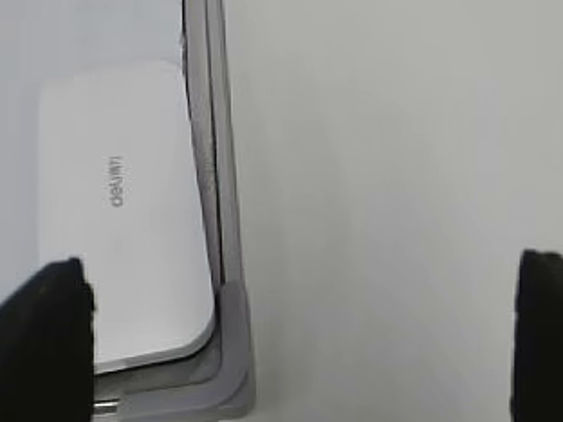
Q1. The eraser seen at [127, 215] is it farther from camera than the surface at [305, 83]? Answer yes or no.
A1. No

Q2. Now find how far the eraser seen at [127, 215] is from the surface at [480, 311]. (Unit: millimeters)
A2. 142 millimeters

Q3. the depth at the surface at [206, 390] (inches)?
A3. 12.6 inches

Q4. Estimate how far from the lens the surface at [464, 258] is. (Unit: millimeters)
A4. 360 millimeters

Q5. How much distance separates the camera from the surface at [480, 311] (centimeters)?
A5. 34.8 centimeters

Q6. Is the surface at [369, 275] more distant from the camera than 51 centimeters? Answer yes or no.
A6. No

